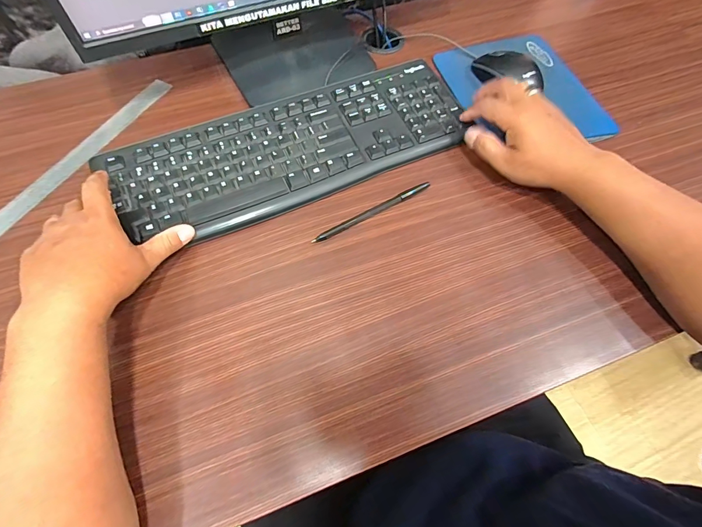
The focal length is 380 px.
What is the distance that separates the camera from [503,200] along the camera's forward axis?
0.433 metres

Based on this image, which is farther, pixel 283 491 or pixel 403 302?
pixel 403 302

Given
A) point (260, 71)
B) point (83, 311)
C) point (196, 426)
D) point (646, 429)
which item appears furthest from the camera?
point (646, 429)

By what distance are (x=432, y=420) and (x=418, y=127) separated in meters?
0.329

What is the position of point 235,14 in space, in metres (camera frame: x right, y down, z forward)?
(-0.136, -0.295, 0.445)

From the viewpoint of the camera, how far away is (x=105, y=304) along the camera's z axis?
11.80 inches

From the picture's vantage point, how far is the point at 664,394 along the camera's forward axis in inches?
40.66

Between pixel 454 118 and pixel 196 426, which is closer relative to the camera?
pixel 196 426

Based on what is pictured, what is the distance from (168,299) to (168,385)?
8.2 cm

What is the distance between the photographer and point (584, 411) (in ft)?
3.457

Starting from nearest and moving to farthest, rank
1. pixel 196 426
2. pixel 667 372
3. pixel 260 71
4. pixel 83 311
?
pixel 83 311, pixel 196 426, pixel 260 71, pixel 667 372

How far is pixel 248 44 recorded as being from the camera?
21.47 inches

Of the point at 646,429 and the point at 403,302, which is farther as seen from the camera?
the point at 646,429

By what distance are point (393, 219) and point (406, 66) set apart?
24.1 cm

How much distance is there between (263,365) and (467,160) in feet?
1.096

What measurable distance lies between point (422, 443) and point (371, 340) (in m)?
0.097

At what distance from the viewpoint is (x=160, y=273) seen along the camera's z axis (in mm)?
388

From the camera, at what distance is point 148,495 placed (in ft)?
0.977

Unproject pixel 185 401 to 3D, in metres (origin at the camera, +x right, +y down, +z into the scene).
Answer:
(-0.146, 0.122, 0.332)

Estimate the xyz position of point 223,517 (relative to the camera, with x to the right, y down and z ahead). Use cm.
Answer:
(-9.8, 19.6, 29.0)

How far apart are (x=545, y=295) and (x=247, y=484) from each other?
32.5 cm

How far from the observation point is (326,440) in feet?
1.044

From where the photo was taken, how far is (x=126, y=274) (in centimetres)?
32.3
